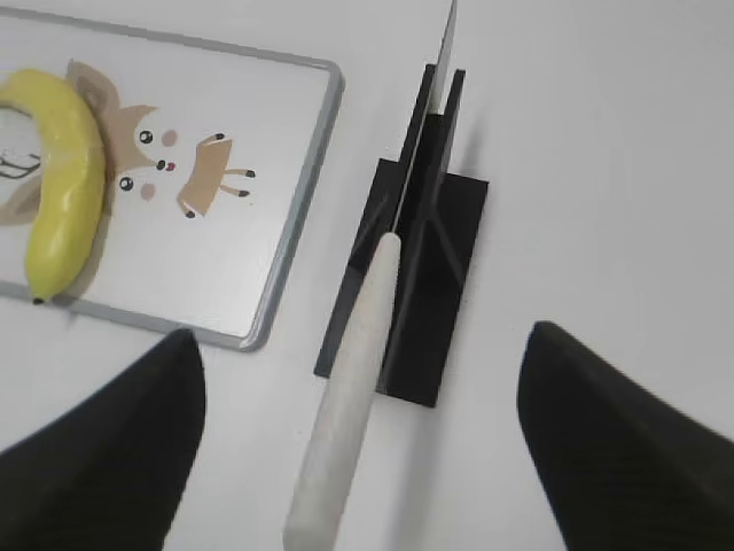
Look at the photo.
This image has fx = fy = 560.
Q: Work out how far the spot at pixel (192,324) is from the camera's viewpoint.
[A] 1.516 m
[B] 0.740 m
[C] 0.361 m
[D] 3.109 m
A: C
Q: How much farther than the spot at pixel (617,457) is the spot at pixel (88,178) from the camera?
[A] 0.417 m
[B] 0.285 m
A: B
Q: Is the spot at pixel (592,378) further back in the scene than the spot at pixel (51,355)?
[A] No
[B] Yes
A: A
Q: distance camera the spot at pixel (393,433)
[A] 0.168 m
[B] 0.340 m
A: B
